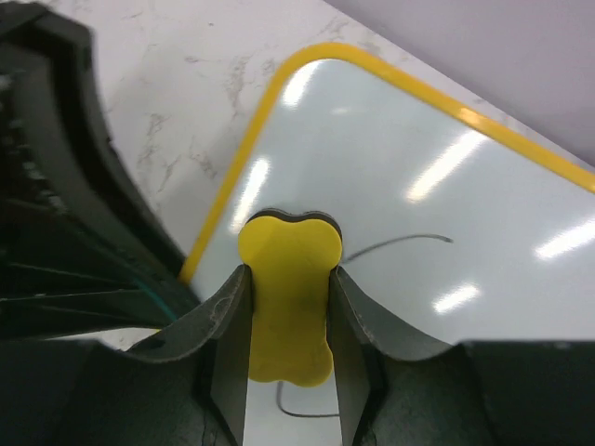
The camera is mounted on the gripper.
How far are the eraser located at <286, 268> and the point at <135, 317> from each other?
0.068 metres
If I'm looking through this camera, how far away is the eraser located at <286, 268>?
0.138 metres
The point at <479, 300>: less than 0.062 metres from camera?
no
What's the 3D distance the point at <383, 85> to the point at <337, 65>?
0.019 metres
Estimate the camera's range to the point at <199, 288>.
0.161 metres
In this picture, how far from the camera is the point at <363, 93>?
0.137 metres
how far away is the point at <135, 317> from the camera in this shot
0.150 metres
